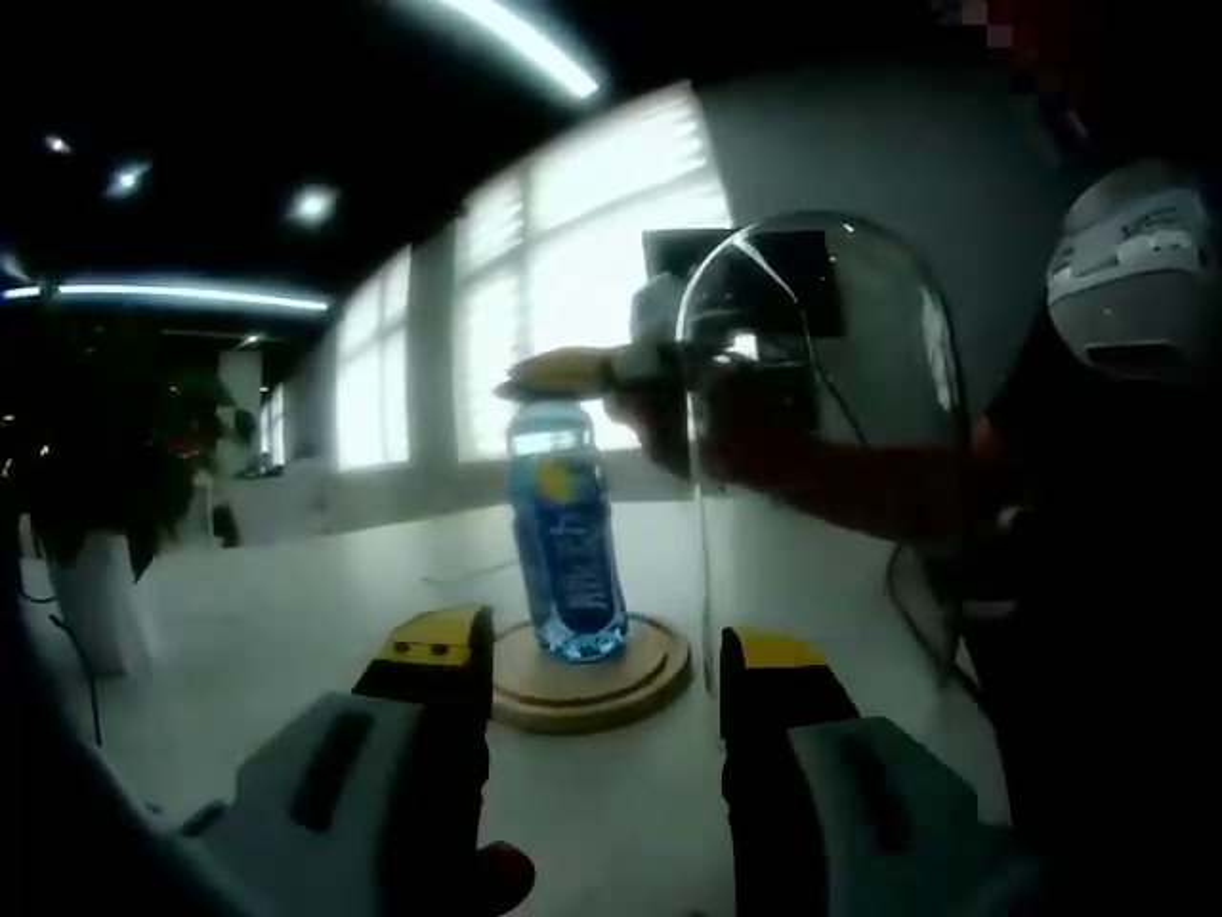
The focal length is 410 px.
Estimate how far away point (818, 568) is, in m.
0.447
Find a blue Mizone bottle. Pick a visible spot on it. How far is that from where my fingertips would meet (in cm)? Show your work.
Where the fingertips would meet: pixel (612, 602), depth ≈ 12.4 cm
Blue Mizone bottle: pixel (558, 491), depth ≈ 24.9 cm
Forward = object depth - fingertip depth = 24.9 - 12.4 = 12.5 cm
Right of the fingertips ≈ -3.6 cm
Down from the fingertips ≈ -2.2 cm
Distance = sqrt(forward^2 + right^2 + down^2) = sqrt(12.5^2 + (-3.6)^2 + (-2.2)^2) = 13.2 cm
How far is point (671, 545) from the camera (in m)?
0.669
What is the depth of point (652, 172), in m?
1.681
